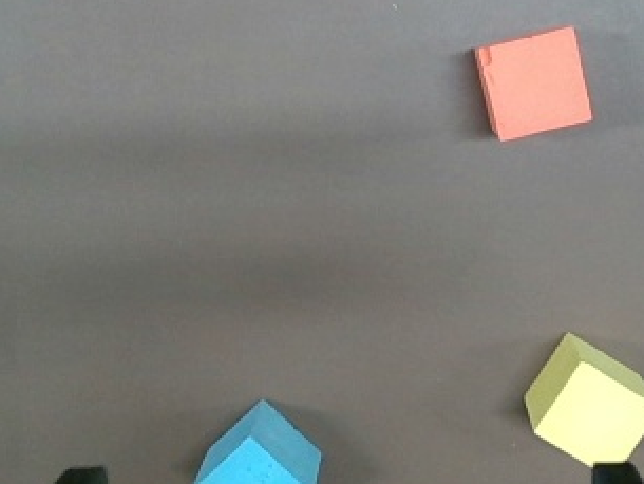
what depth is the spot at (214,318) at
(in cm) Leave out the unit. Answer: 61.1
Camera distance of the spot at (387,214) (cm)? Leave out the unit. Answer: 57.8
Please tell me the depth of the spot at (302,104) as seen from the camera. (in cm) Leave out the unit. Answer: 56.7
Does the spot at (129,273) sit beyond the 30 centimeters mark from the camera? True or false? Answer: True
